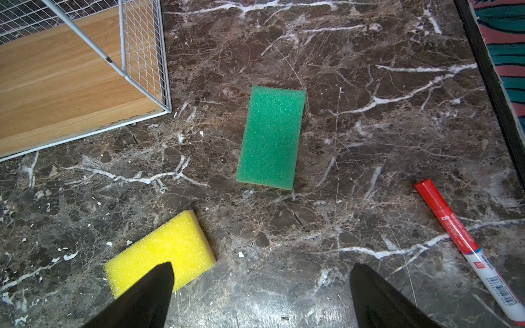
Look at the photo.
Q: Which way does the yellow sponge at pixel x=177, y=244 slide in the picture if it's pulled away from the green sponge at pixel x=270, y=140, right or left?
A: left
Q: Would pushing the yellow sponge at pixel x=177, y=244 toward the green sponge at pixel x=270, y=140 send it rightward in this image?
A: yes
